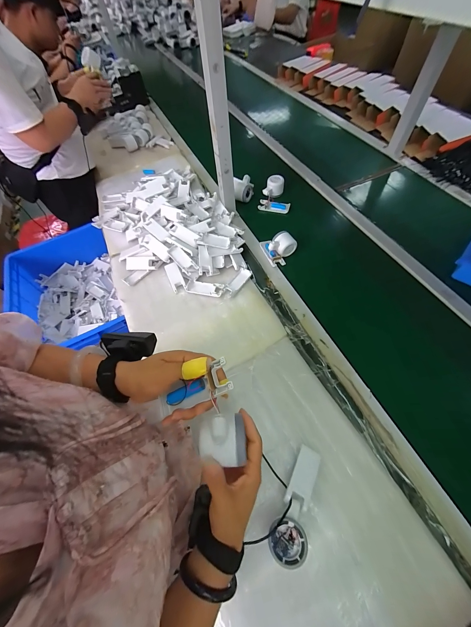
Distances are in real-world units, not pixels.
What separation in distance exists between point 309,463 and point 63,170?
1163mm

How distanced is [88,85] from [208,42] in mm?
545

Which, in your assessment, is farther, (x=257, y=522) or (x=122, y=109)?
(x=122, y=109)

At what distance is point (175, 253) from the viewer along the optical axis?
682 millimetres

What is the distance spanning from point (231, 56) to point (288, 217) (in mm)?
1540

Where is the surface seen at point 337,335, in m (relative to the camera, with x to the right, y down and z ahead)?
(0.341, 0.074, 0.832)

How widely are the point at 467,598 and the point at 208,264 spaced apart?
0.761 metres

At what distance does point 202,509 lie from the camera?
0.332 m

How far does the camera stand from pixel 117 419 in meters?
0.270

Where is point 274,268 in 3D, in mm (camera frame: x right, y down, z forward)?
(110, -129, 698)

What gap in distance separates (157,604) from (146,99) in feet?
5.845

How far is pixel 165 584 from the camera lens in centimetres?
21.6

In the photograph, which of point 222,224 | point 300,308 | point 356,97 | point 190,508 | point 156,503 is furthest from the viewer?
point 356,97

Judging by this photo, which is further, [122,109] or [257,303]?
[122,109]

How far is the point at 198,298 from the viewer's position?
0.664 m

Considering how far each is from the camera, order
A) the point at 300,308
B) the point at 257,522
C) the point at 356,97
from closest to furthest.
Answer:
the point at 257,522 → the point at 300,308 → the point at 356,97

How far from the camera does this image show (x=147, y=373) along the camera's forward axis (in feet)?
0.886

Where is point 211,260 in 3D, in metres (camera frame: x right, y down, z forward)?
(-0.071, -0.149, 0.683)

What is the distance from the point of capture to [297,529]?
1.235 feet

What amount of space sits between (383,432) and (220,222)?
66.4cm

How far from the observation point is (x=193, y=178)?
2.968 feet

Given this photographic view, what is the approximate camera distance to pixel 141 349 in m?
0.317

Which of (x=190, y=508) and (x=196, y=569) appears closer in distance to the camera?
(x=196, y=569)
